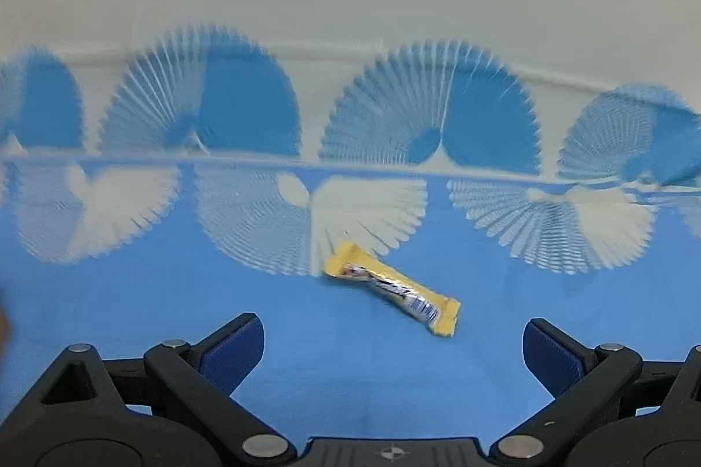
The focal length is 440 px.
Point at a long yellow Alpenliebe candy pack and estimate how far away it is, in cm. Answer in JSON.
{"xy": [348, 263], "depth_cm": 36.8}
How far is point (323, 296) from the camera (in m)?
0.38
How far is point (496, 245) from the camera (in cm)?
44.1
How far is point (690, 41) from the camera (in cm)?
49.6
